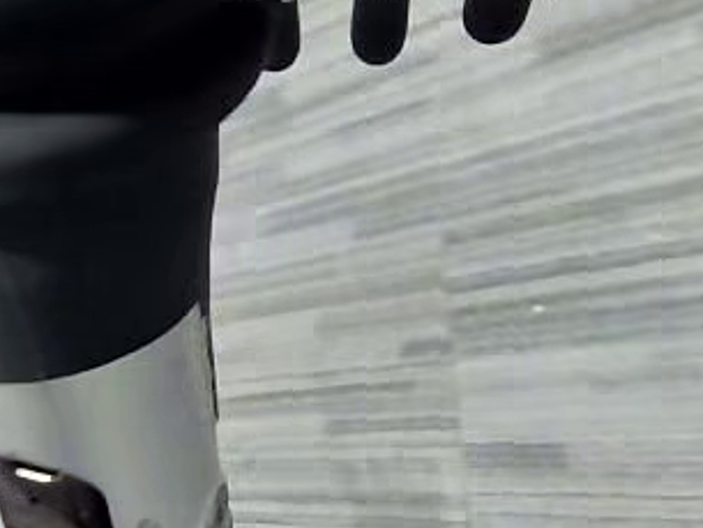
Q: So how far away from us is point [694, 3] in this picture, in centimetres?
A: 66.7 cm
Q: What's the distance to point [67, 330] from the camera position, in centimetres?
A: 6.5 cm
Q: Is point [67, 356] farther from the camera than point [623, 109], or is it the other way around?
A: Point [623, 109]
Q: Depth reading at point [123, 453], in centimetres?
A: 7.5 cm
Q: What depth does the camera see point [473, 411] at, in centimetres?
A: 70.1 cm
Q: Looking at this photo, what's the depth of point [505, 213], in centimetres?
A: 72.7 cm
